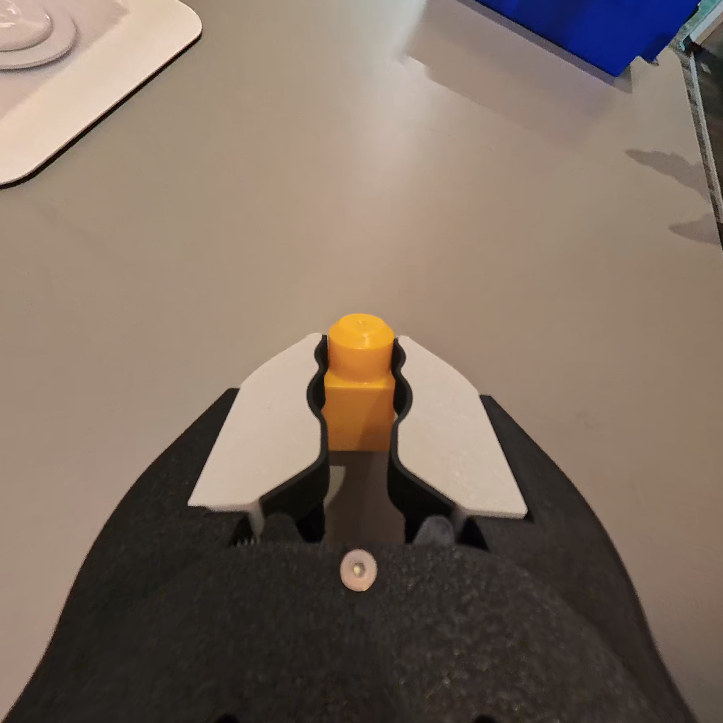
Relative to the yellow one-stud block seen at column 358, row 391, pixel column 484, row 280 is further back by 4 inches.
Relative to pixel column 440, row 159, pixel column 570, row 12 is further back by 4 inches.
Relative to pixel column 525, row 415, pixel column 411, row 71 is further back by 4 inches.
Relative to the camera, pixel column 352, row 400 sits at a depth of 5 inches.
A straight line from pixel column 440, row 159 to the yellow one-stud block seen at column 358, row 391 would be 9 inches long.
